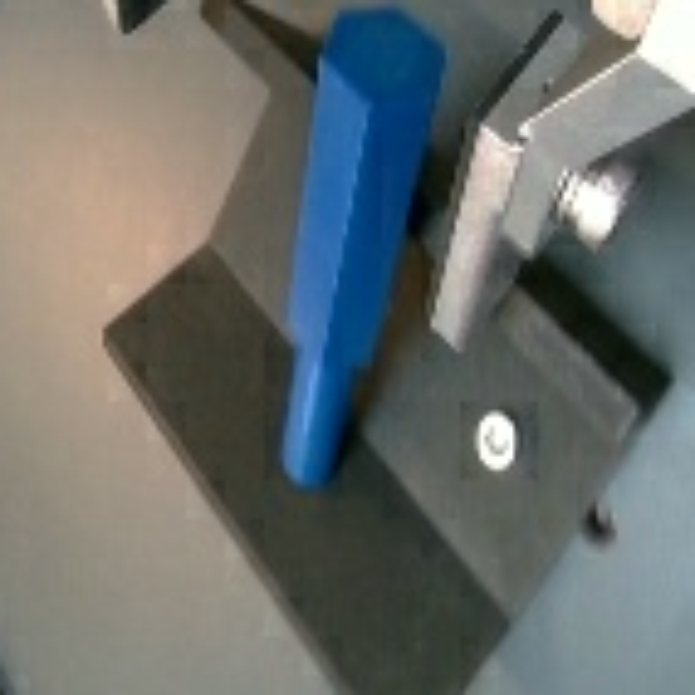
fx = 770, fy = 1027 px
Distance of the spot at pixel x=516, y=408 from the lens?
1: 19.4 cm
2: 28.0 cm
-> 1
Distance of the spot at pixel x=345, y=266 from the lens?
1: 14.7 cm
2: 8.6 cm
-> 1
Distance of the spot at pixel x=359, y=648 from the lens?
1: 12.6 cm
2: 18.9 cm
-> 2
